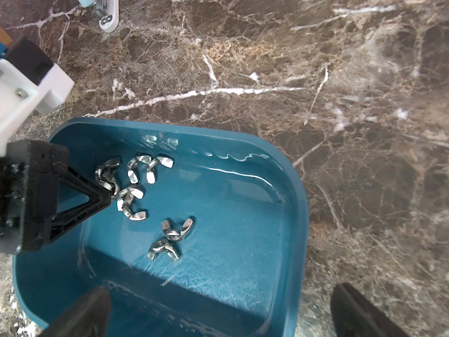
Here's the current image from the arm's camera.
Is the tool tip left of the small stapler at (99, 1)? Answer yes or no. no
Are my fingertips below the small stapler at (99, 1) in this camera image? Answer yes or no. Yes.
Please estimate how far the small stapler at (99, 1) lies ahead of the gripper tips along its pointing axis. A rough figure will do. That'd be 287 mm.
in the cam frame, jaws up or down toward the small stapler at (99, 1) Up, as the camera sees it.
